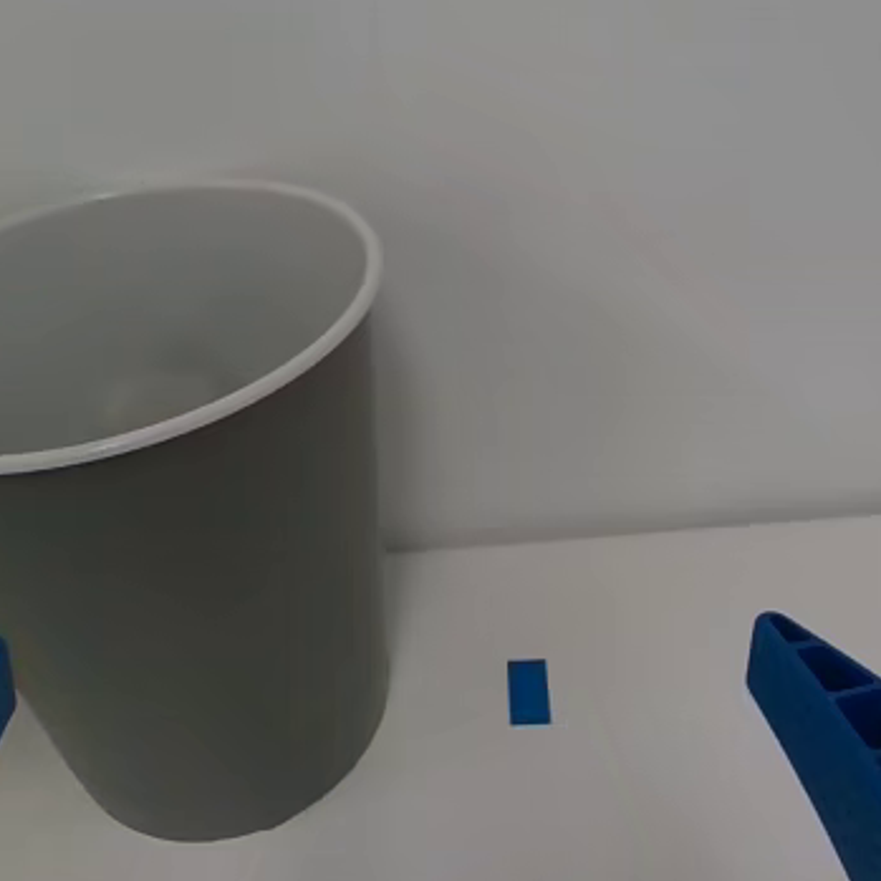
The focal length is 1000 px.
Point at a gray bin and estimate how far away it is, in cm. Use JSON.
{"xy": [165, 470], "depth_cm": 30.0}
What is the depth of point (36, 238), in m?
0.436
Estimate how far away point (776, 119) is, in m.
0.426
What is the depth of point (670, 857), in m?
0.394
